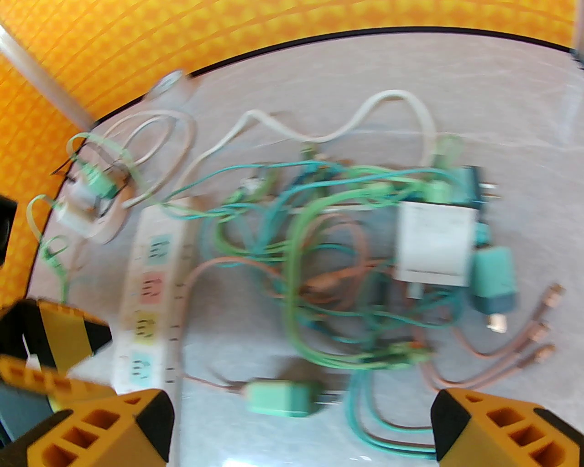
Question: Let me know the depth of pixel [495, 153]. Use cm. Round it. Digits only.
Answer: 24

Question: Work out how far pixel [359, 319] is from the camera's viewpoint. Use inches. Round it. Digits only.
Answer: 9

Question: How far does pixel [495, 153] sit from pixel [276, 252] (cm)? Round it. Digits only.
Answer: 24

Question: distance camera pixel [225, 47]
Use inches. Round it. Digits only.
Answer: 19

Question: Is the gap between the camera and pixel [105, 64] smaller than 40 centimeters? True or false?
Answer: False.

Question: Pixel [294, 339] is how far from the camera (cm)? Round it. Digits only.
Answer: 23

